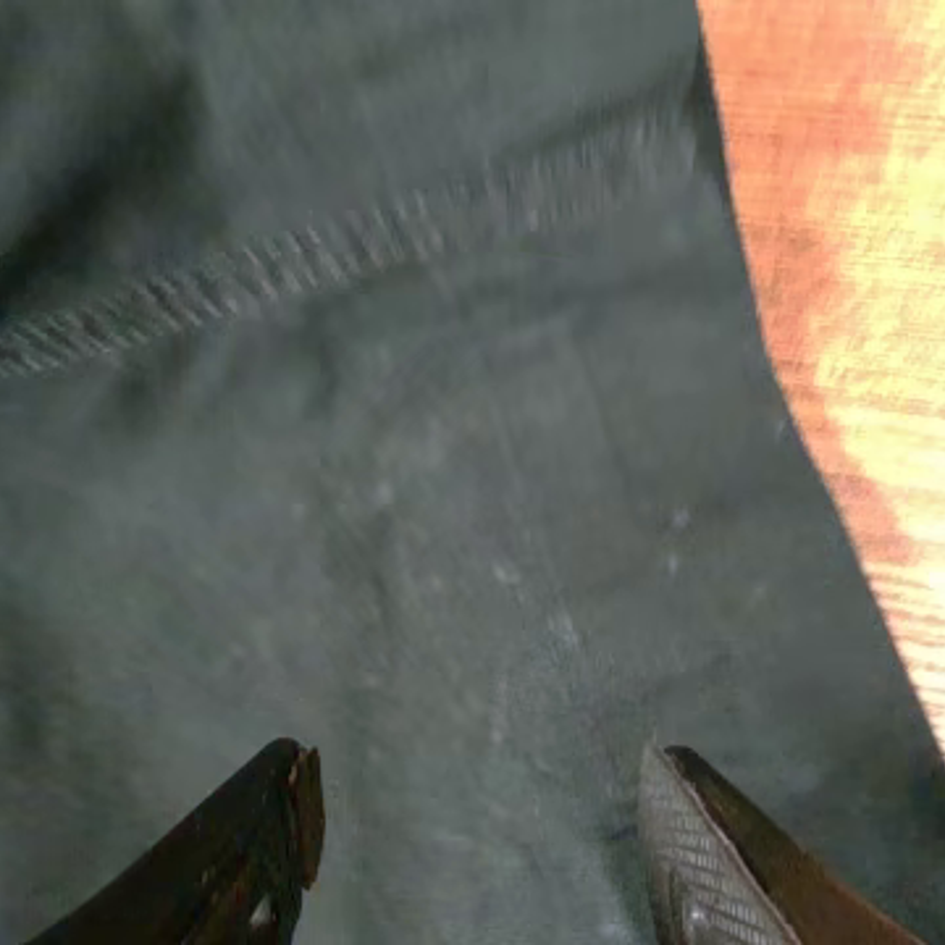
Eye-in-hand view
The approach-axis offset between the TCP and the black garment at (221, 423) is 0.08 metres.
The horizontal and vertical correction to target the black garment at (221, 423) is 0.05 metres left and 0.01 metres up.
